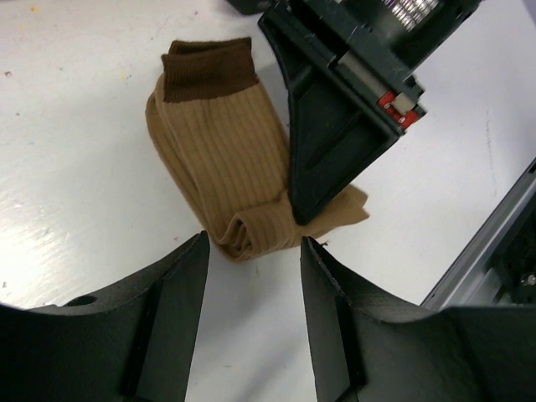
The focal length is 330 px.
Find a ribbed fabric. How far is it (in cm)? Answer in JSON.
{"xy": [216, 131], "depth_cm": 20.5}
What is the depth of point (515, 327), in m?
0.031
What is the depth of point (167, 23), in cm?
21.9
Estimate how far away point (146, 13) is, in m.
0.214
